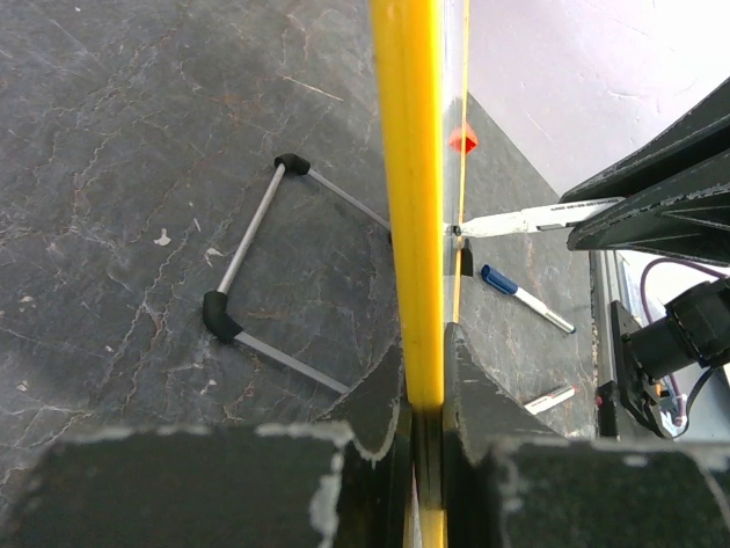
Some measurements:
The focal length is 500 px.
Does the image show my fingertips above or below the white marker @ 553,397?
above
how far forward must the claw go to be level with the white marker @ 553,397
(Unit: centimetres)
10.7 centimetres
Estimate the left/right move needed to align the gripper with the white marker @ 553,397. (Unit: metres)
right by 0.101 metres
